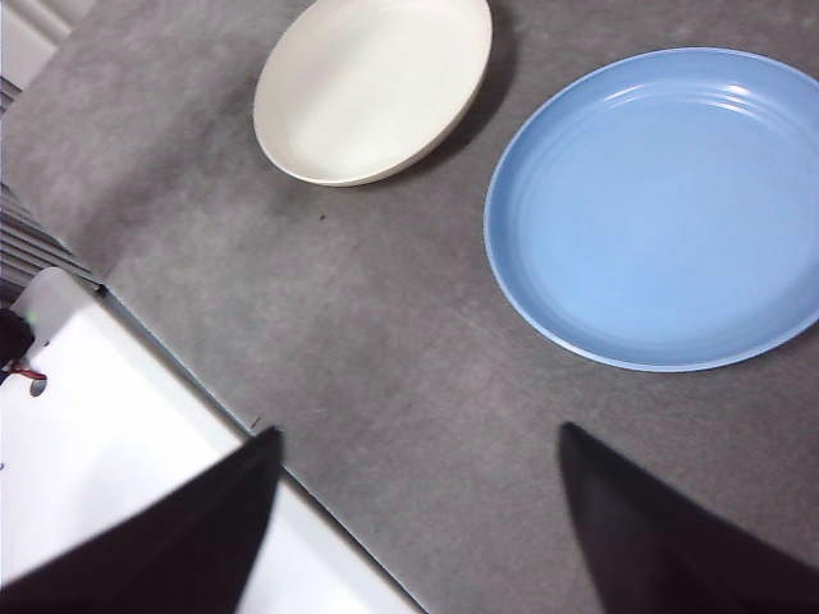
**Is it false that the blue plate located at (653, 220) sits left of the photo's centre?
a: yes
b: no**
a

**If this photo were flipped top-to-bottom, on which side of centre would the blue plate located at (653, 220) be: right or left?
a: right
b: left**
a

